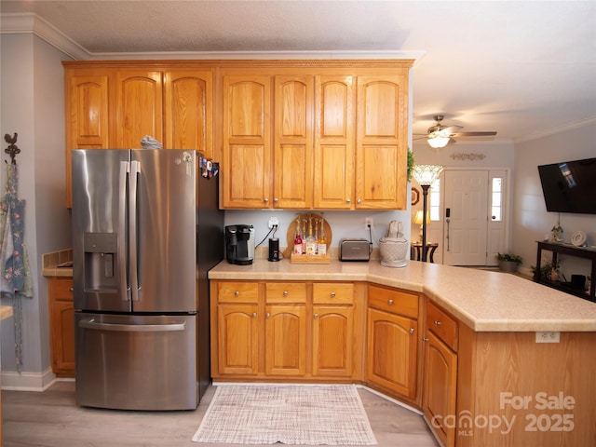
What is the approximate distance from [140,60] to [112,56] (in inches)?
20.3

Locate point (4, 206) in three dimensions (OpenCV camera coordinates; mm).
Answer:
(-2048, -120, 2295)

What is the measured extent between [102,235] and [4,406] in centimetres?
139

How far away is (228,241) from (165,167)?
833mm

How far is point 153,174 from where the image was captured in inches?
81.0

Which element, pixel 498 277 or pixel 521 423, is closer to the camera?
pixel 521 423

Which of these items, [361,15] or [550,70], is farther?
[550,70]

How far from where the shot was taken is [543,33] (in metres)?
2.48

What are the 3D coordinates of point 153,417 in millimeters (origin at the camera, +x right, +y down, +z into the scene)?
(-942, 1264, 2143)

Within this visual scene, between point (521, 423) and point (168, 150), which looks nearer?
point (521, 423)

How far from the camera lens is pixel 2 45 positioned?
7.72 ft

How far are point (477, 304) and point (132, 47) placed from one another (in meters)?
3.14

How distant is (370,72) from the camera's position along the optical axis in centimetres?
259

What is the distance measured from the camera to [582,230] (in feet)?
16.4

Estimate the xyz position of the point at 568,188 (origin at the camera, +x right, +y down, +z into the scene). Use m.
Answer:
(4.19, -0.54, 5.09)

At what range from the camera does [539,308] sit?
1.62 meters

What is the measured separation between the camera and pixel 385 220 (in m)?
3.00

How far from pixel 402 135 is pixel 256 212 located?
55.3 inches

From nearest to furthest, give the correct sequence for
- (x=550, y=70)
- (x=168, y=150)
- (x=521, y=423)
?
(x=521, y=423)
(x=168, y=150)
(x=550, y=70)

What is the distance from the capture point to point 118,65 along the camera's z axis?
8.58 feet

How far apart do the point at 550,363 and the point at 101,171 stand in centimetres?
266

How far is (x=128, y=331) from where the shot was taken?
2.10 meters

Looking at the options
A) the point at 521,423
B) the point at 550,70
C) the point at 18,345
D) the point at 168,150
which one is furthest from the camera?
the point at 550,70
